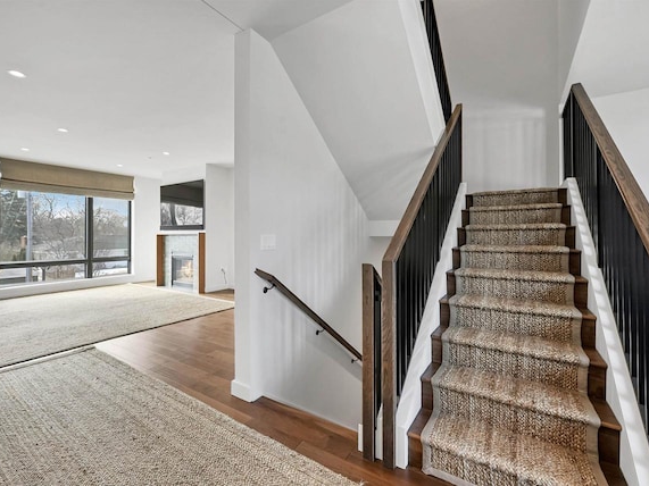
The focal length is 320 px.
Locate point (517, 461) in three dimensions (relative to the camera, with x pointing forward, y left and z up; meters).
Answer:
(1.31, -0.79, -0.89)

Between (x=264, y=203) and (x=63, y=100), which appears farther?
(x=63, y=100)

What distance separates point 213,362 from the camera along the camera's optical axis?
2.91m

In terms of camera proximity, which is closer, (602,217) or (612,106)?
(602,217)

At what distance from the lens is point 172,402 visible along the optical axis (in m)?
2.16

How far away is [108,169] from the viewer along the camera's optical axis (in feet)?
21.8

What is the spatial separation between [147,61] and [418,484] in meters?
3.43

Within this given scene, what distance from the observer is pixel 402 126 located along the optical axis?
8.64 feet

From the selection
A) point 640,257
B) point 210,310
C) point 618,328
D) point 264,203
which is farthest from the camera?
point 210,310

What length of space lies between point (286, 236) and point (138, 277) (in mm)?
6443

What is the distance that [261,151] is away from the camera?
230 centimetres

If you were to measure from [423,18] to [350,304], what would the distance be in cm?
276

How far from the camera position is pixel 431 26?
2.91 meters

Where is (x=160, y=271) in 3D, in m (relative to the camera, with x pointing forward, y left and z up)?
(6.98, 3.55, -0.63)

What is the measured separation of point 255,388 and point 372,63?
2.45 metres

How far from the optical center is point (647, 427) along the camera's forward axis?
1.18 m

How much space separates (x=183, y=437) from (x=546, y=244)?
105 inches

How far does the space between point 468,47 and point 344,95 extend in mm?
2223

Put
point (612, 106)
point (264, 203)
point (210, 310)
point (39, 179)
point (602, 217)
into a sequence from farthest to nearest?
point (39, 179) → point (210, 310) → point (612, 106) → point (264, 203) → point (602, 217)

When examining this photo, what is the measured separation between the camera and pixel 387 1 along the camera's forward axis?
1987 mm

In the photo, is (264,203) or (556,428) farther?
(264,203)

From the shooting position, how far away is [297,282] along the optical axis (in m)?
2.75

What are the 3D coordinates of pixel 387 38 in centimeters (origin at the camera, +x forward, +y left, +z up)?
(213, -41, 136)
